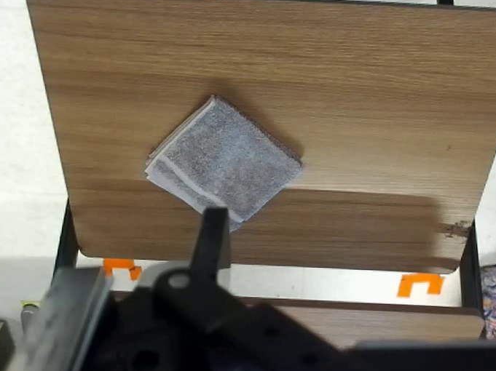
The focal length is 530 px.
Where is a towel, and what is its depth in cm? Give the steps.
Position in the image: (218, 164)
Endpoints: (174, 130), (267, 201)
Apparent size = √((267 − 174)² + (201 − 130)²) = 117 px
Real size ≈ 16.3 cm
Depth = focal length × real size ÷ apparent size = 530 × 16.3 ÷ 117 = 73.8 cm
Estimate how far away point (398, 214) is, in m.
0.809
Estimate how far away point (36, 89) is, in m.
1.511
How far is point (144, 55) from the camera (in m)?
0.685
